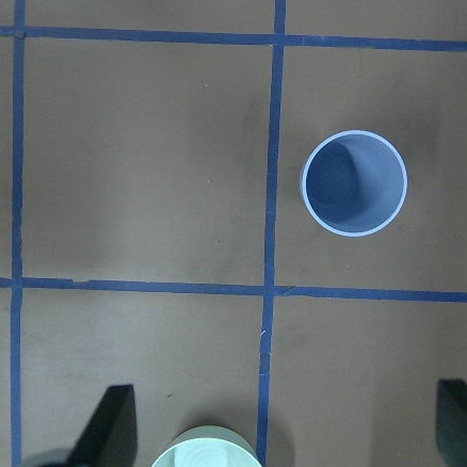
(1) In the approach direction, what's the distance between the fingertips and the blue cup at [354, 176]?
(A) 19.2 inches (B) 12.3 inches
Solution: (B) 12.3 inches
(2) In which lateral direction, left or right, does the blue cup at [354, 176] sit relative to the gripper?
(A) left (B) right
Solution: (B) right
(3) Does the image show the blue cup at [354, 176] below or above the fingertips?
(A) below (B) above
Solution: (B) above
